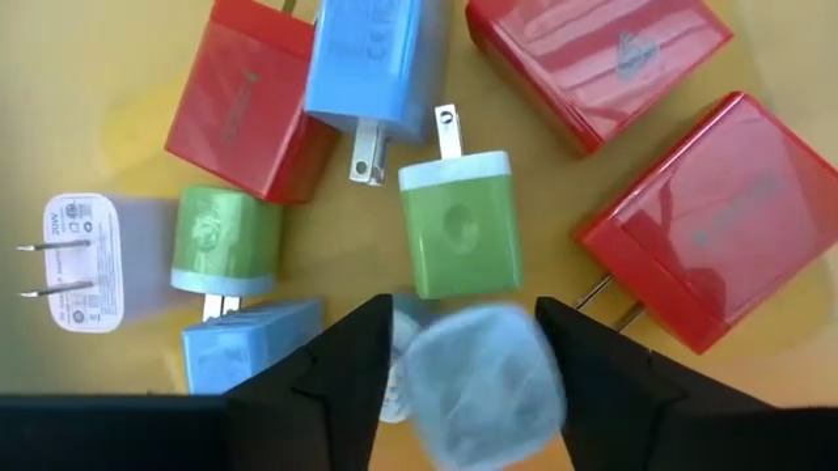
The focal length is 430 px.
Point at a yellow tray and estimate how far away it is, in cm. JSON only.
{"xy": [94, 52], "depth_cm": 17.2}
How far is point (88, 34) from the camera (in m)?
0.172
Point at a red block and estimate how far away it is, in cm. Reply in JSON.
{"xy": [242, 132], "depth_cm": 13.2}
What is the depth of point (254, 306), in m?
0.157
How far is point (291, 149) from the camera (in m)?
0.131
